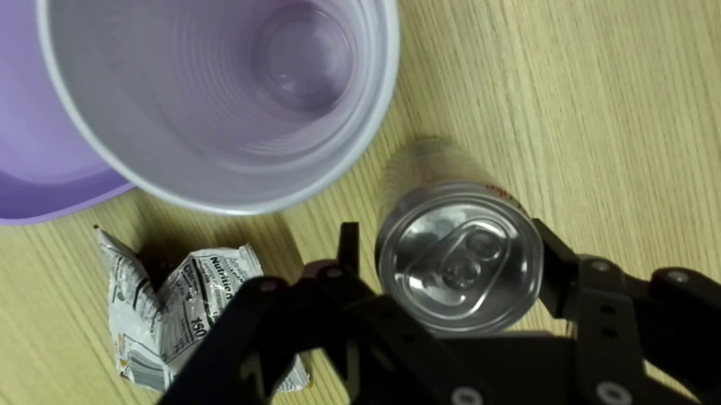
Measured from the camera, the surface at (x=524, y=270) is 5.4 inches away.
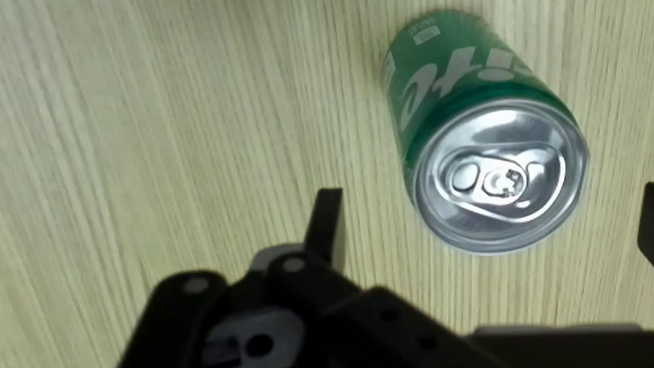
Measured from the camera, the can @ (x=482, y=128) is 6.1 inches away.
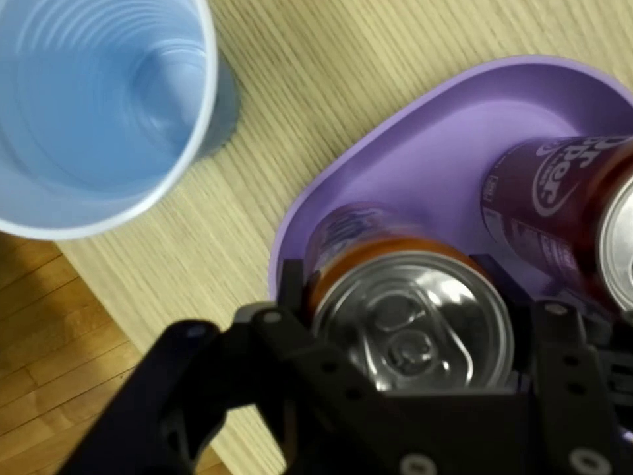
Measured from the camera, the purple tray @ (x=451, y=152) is 9.2 inches away.
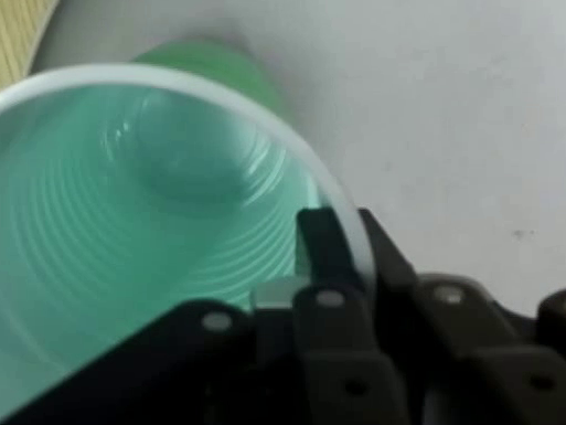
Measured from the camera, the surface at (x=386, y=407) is 3.7 inches away.
